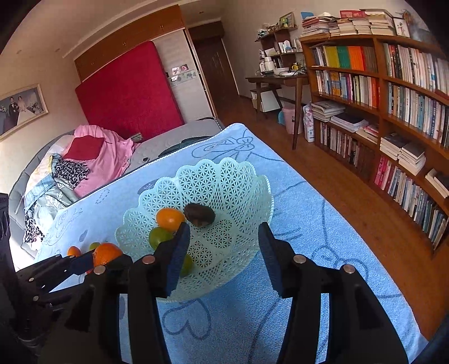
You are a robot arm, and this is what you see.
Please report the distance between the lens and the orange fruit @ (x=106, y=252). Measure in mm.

129 mm

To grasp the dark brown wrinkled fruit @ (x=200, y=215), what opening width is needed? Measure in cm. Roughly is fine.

3 cm

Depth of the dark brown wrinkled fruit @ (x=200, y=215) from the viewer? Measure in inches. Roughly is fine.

9 in

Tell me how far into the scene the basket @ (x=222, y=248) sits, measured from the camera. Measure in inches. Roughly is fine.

8 in

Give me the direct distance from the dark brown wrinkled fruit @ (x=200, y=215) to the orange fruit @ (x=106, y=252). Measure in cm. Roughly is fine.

13 cm

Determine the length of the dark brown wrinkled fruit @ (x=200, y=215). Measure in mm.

45 mm

